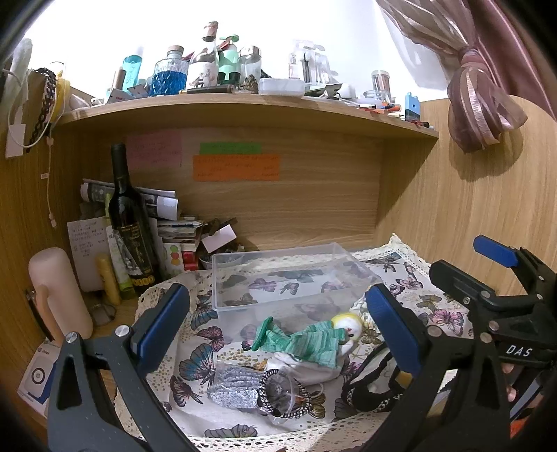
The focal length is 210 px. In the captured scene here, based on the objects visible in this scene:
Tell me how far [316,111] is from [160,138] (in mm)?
359

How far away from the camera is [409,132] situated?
1.190ft

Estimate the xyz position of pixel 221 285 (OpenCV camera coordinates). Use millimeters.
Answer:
(-114, 123, 409)

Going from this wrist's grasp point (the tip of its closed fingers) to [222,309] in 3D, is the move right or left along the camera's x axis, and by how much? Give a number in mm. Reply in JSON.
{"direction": "left", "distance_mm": 69}

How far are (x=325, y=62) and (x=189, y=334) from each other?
0.653 meters

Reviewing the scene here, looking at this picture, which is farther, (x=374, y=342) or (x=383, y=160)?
(x=383, y=160)

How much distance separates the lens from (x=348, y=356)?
24.6cm

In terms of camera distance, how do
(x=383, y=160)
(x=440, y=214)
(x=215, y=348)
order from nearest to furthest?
(x=215, y=348), (x=440, y=214), (x=383, y=160)

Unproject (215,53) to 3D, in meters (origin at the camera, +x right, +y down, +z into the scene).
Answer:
(-0.106, -0.288, 0.263)

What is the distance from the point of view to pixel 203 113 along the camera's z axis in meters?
0.304

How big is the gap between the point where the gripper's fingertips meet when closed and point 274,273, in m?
0.337

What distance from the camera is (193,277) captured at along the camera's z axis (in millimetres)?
360

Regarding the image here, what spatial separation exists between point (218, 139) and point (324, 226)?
36.3 centimetres

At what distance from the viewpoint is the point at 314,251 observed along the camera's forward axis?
44.3 centimetres

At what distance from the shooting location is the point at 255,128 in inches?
18.52

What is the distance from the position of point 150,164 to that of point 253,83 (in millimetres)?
313

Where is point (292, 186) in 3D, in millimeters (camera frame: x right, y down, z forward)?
(36, -98, 538)

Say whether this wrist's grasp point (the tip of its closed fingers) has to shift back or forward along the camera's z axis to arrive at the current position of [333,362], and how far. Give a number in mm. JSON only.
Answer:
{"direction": "forward", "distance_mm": 61}

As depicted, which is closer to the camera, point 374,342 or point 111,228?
point 374,342

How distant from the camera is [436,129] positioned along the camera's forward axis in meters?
0.359

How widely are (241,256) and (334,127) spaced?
0.342 m

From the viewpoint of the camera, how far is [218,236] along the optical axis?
1.472 ft

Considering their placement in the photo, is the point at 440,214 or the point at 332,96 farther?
the point at 440,214

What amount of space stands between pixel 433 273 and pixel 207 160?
18.90 inches

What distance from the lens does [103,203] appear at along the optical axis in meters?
0.311

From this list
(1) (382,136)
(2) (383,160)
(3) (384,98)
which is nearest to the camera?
(3) (384,98)

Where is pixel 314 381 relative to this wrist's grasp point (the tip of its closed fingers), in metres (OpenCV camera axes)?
(0.042, 0.149, 0.066)
